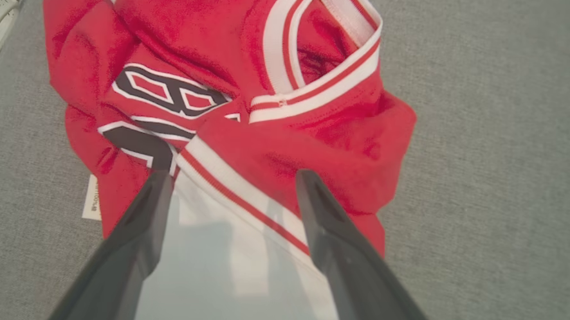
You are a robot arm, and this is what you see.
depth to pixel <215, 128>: 13.0 centimeters
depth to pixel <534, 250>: 20.2 centimeters
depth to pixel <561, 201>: 21.4 centimeters
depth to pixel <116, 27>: 15.3 centimeters
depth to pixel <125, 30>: 15.5 centimeters
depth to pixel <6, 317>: 14.9 centimeters
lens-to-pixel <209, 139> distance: 13.0 centimeters
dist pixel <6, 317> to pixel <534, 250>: 30.4 centimeters
